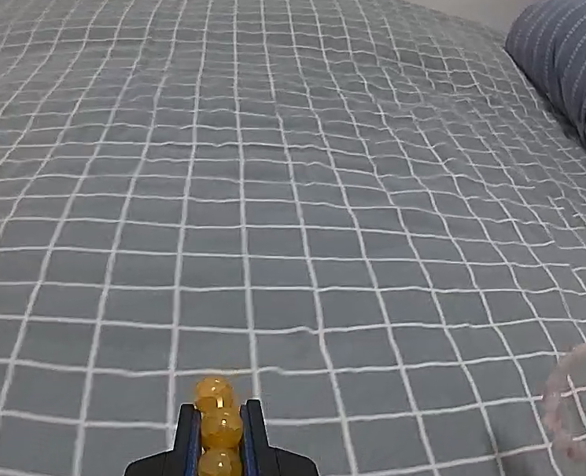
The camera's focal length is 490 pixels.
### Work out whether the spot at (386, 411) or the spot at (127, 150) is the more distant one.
The spot at (127, 150)

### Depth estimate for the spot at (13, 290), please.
Around 299 millimetres

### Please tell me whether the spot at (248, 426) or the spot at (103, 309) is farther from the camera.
The spot at (103, 309)

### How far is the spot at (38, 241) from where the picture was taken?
Around 343 millimetres

